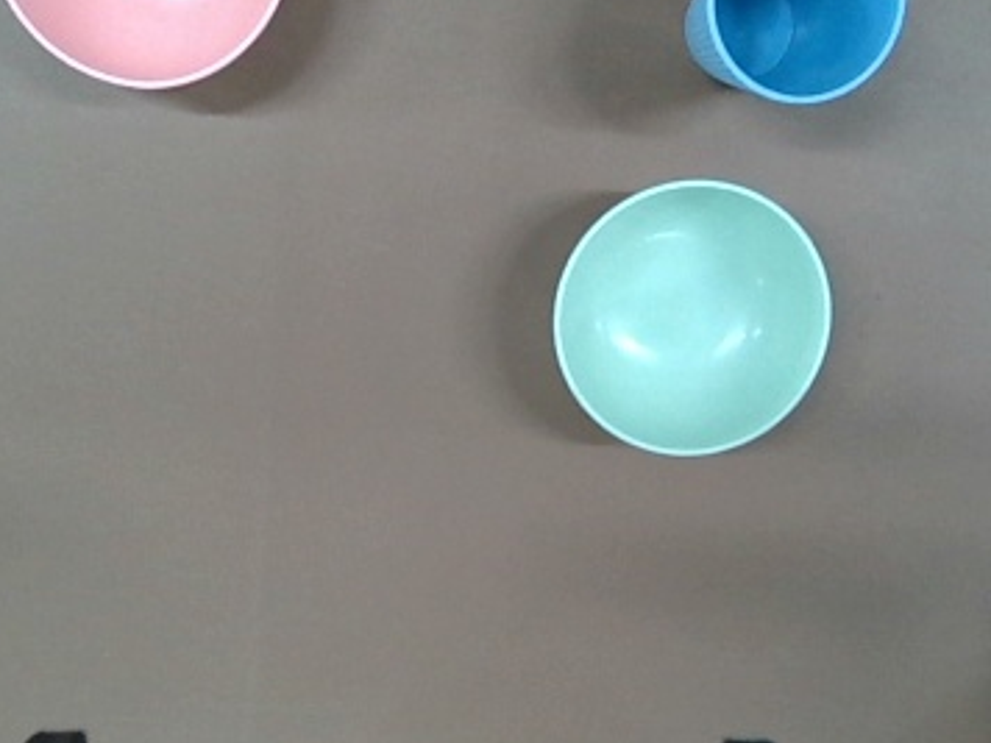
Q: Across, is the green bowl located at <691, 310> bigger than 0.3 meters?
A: no
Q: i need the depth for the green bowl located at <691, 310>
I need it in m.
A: 0.57 meters
